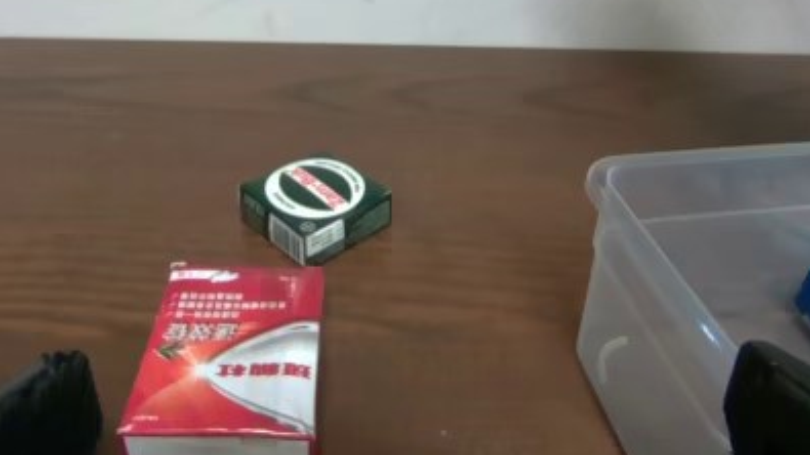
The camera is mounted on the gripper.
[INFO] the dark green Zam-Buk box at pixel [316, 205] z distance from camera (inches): 14.3
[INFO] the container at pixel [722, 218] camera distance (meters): 0.310
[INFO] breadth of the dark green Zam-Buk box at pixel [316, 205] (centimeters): 7.0
